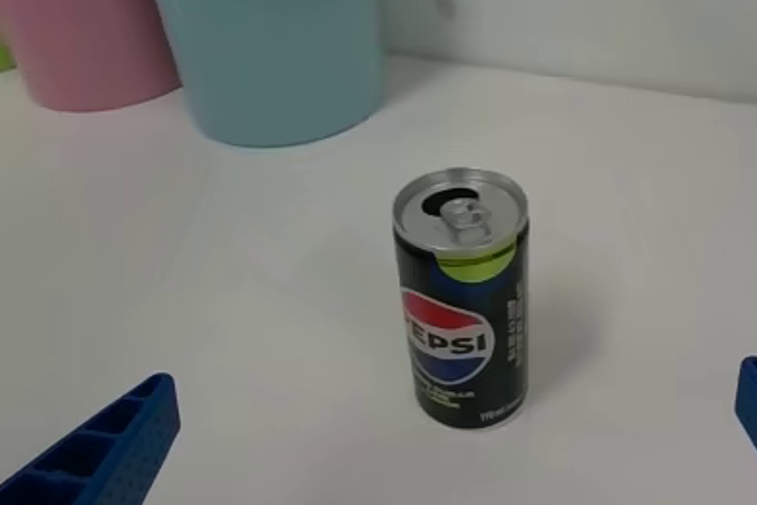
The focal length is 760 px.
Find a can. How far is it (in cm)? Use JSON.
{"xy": [462, 256], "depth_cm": 27.0}
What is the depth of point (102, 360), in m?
0.374
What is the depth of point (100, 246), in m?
0.451
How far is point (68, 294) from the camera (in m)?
0.418
